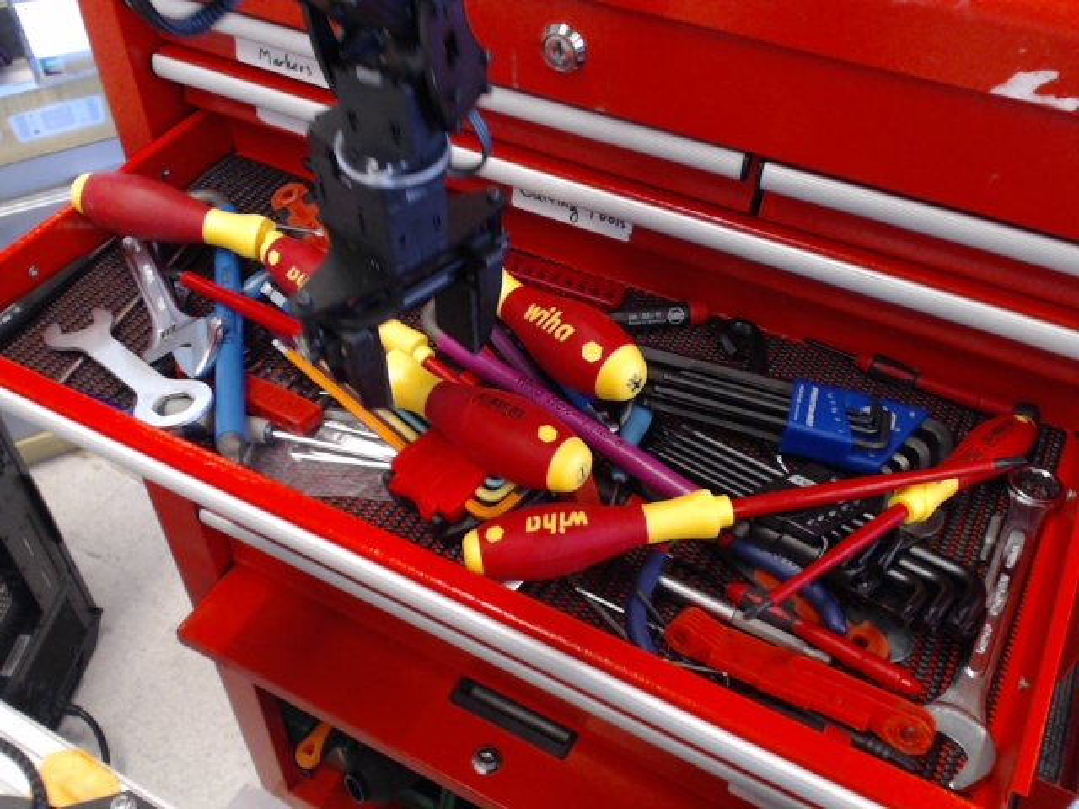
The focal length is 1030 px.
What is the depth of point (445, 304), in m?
0.442
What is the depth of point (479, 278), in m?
0.409
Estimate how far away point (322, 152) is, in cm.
36.3
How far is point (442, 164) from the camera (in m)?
0.348
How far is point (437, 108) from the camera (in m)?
0.335
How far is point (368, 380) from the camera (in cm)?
39.8
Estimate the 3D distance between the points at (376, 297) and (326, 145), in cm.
6.3
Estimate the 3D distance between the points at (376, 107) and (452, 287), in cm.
11.4
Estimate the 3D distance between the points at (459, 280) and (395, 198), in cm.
7.7
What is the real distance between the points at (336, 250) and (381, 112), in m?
0.072
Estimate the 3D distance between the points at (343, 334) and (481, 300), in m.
0.066
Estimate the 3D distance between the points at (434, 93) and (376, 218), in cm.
5.5
